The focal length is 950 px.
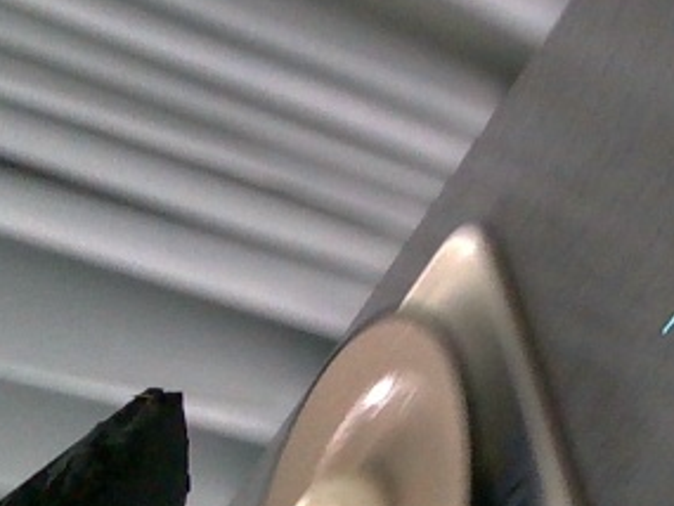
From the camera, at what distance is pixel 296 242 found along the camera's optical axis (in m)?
0.604

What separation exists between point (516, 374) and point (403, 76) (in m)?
0.202

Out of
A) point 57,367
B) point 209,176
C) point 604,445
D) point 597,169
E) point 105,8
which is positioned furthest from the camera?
point 57,367

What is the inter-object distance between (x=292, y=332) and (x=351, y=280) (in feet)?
0.194

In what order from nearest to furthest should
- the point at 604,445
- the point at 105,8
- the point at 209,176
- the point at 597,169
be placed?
the point at 604,445 → the point at 597,169 → the point at 105,8 → the point at 209,176

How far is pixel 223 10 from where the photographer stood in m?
0.514

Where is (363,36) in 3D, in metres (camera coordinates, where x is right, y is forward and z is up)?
(0.015, 0.532, 0.123)

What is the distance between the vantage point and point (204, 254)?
59.9cm

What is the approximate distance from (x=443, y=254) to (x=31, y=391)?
0.294 metres

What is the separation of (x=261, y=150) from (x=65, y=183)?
0.114m

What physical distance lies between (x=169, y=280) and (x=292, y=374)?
0.119 meters

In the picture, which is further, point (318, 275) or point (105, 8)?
point (318, 275)

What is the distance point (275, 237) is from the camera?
0.600 meters

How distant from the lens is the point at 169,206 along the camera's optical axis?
576 millimetres

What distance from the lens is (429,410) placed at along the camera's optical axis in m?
0.477

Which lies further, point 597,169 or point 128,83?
point 128,83

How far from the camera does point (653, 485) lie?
336 millimetres

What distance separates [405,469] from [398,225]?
0.181 metres

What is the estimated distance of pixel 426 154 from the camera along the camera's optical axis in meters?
0.586

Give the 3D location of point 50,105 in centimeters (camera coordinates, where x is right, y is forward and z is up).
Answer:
(-15.1, 52.5, 8.0)

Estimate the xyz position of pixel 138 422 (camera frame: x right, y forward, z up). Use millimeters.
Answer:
(-19, 94, -16)

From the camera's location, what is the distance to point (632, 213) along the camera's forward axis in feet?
1.371

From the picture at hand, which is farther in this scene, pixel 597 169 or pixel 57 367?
pixel 57 367
